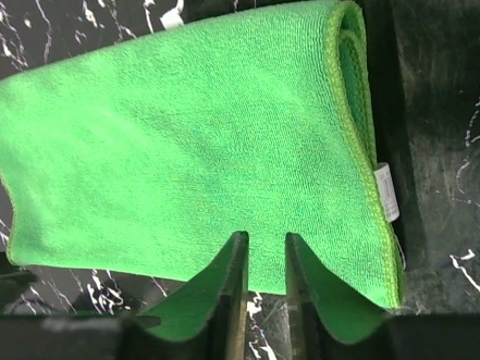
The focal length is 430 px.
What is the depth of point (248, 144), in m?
0.202
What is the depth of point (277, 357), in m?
0.287
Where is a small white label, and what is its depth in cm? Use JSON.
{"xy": [386, 193], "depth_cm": 18.6}
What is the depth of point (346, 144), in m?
0.172
